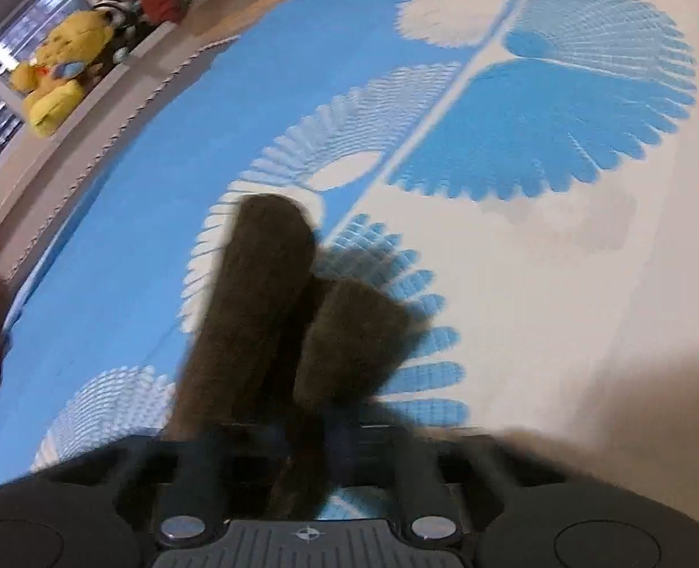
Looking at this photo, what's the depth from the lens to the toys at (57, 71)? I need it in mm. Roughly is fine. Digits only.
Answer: 821
